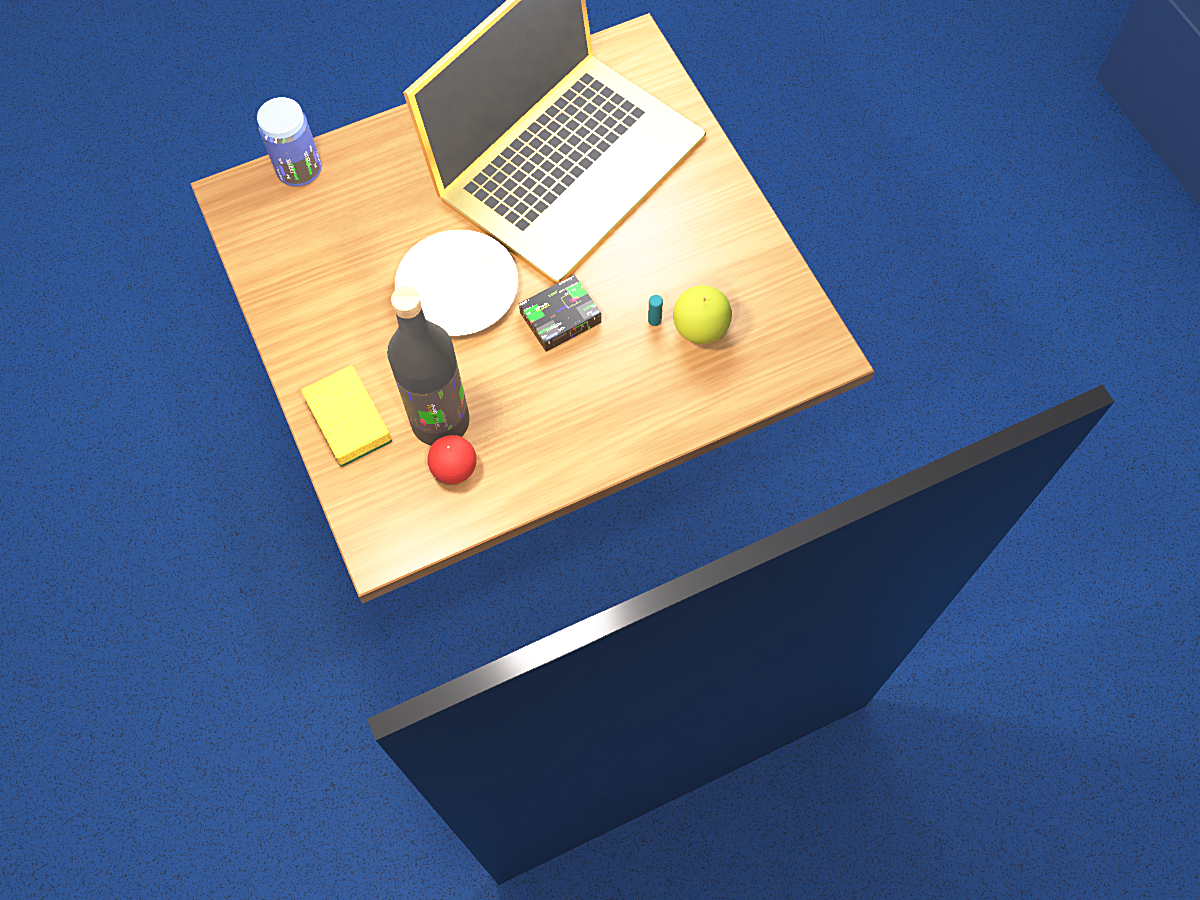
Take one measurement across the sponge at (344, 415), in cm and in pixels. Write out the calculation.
Physical size ≈ 7.1 cm
Edges: (321, 428), (372, 402)
Size in the image = √((372 - 321)² + (428 - 402)²) = 57 px
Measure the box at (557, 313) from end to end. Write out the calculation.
Physical size ≈ 8.9 cm
Edges: (530, 328), (589, 297)
Size in the image = √((589 - 530)² + (328 - 297)²) = 67 px
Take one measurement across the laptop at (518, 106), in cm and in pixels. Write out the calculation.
Physical size ≈ 32.0 cm
Edges: (459, 42), (623, 220)
Size in the image = √((623 - 459)² + (220 - 42)²) = 242 px
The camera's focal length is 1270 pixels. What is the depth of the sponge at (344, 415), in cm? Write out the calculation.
Distance = focal length · physical size / size in the image = 1270 · 7.1 / 57 = 158.2 cm
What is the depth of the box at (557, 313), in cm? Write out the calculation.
Distance = focal length · physical size / size in the image = 1270 · 8.9 / 67 = 168.7 cm
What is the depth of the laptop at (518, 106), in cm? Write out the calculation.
Distance = focal length · physical size / size in the image = 1270 · 32.0 / 242 = 167.9 cm
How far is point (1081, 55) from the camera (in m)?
2.964
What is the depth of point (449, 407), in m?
1.533
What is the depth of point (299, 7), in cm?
304.2
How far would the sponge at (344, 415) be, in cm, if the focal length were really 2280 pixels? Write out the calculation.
Distance = focal length · physical size / size in the image = 2280 · 7.1 / 57 = 284.0 cm
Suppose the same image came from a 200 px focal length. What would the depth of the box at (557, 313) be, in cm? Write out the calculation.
Distance = focal length · physical size / size in the image = 200 · 8.9 / 67 = 26.6 cm
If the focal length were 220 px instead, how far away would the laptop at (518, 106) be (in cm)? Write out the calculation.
Distance = focal length · physical size / size in the image = 220 · 32.0 / 242 = 29.1 cm
